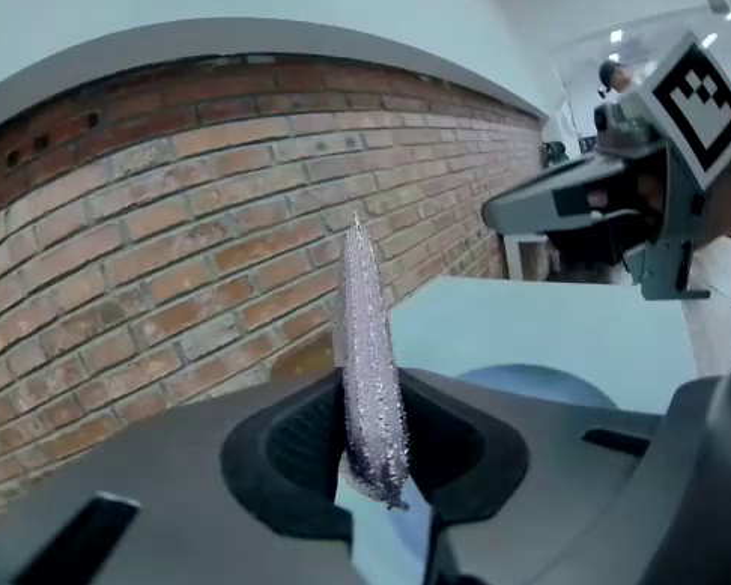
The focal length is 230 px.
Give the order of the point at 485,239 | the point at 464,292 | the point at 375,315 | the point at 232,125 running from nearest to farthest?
1. the point at 375,315
2. the point at 232,125
3. the point at 464,292
4. the point at 485,239

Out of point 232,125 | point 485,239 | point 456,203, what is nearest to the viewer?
point 232,125

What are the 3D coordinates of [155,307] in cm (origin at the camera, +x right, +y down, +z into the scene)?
(-37.0, 4.0, 32.3)

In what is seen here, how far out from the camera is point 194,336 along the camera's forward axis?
1.208 ft

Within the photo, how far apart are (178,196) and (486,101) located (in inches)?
61.80

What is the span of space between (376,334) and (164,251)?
43.5 cm

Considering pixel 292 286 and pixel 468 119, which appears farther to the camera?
pixel 468 119

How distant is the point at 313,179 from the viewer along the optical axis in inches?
18.29

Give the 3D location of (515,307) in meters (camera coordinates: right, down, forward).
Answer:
(0.312, 0.039, 0.431)

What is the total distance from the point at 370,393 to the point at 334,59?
30.59 inches

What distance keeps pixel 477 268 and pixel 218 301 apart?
0.908 metres

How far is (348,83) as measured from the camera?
1.556ft

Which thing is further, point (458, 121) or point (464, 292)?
point (458, 121)

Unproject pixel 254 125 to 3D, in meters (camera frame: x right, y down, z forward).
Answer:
(-0.237, -0.345, 0.373)

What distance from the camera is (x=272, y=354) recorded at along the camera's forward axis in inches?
18.02

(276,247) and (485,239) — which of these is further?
(485,239)

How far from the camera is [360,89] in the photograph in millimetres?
499

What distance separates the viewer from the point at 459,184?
79.6 cm

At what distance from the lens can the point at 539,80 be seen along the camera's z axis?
1344 millimetres

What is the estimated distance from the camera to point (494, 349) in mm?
360

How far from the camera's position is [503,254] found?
1052 millimetres

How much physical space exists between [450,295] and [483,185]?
26.99 inches

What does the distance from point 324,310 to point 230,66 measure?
0.603 metres
